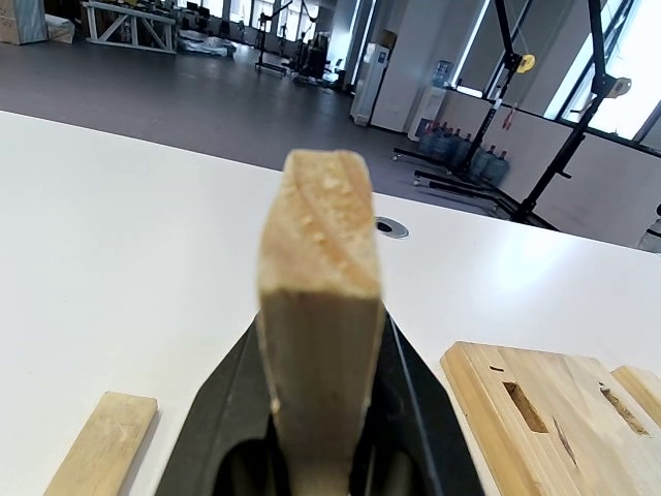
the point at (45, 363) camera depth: 15.1cm.
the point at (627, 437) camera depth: 18.1cm.
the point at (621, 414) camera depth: 20.3cm.
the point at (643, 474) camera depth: 16.3cm.
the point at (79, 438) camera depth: 12.6cm.
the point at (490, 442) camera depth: 17.2cm.
